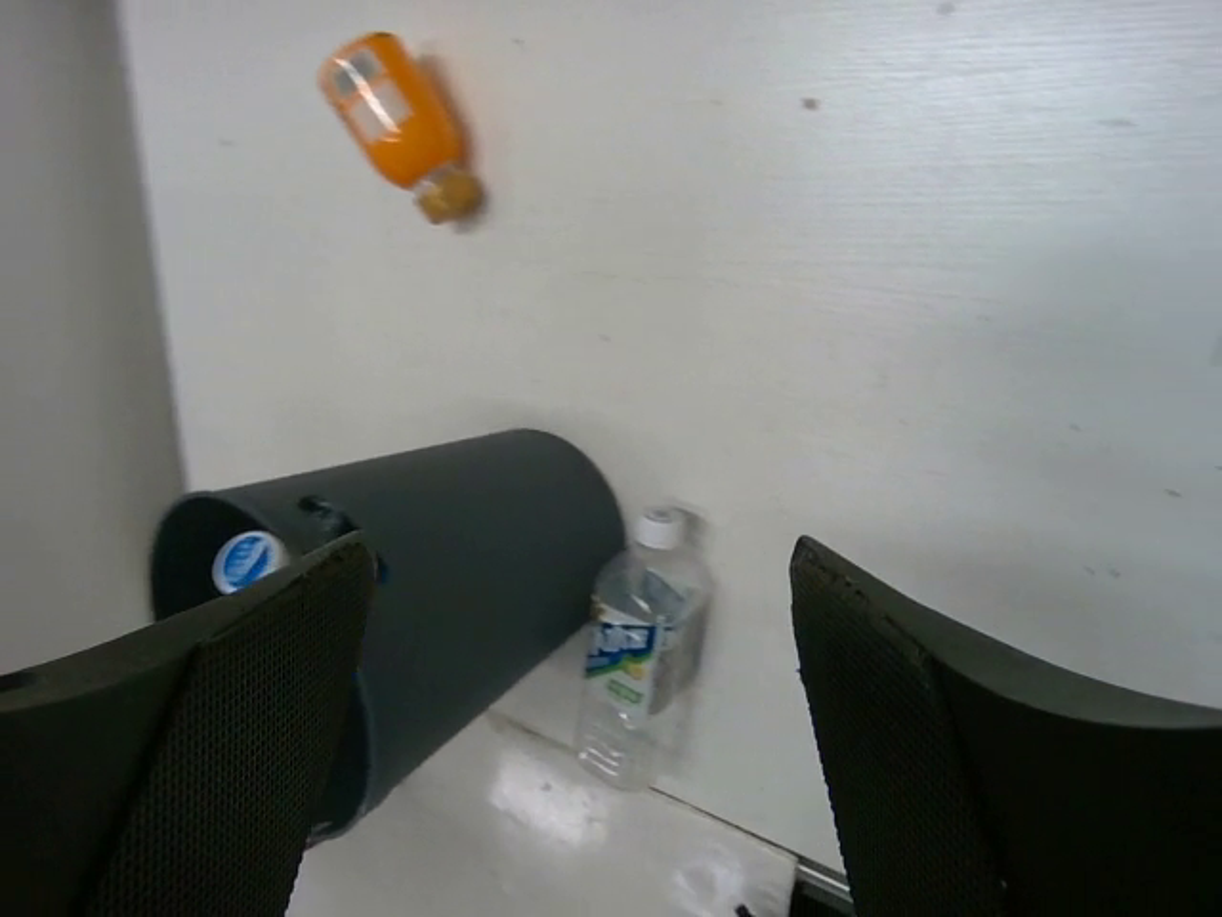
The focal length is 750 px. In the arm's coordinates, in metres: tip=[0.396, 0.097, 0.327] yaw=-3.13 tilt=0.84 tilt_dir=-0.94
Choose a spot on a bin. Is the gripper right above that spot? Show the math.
Bin: pixel (493, 530)
Going straight down, the gripper lands at: (915, 386)
Error right in the picture ≈ -0.197 m
Error up in the picture ≈ -0.085 m
Picture right, in the arm's axes = (cos(yaw), sin(yaw)) = (cos(-3.13), sin(-3.13)) = (-1.000, -0.012)
Picture up, in the arm's axes = (-sin(yaw), cos(yaw)) = (0.012, -1.000)
Move = error right * picture right + error up * picture up = -0.197 * (-1.000, -0.012) + (-0.085) * (0.012, -1.000) = (0.196, 0.087) m
New position = tip + move = (0.396, 0.097) + (0.196, 0.087) = (0.592, 0.184) m
Distance to move = sqrt(0.196^2 + 0.087^2) = 0.214 m
Lined up (within 0.02 m)? 0.214 >= 0.02, so no
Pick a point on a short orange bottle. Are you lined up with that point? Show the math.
Short orange bottle: pixel (388, 104)
Going straight down, the gripper lands at: (915, 386)
Error right in the picture ≈ -0.330 m
Error up in the picture ≈ 0.167 m
Picture right, in the arm's axes = (cos(yaw), sin(yaw)) = (cos(-3.13), sin(-3.13)) = (-1.000, -0.012)
Picture up, in the arm's axes = (-sin(yaw), cos(yaw)) = (0.012, -1.000)
Move = error right * picture right + error up * picture up = -0.330 * (-1.000, -0.012) + 0.167 * (0.012, -1.000) = (0.332, -0.163) m
New position = tip + move = (0.396, 0.097) + (0.332, -0.163) = (0.728, -0.066) m
Distance to move = sqrt(0.332^2 + (-0.163)^2) = 0.370 m
Lined up (within 0.02 m)? 0.370 >= 0.02, so no
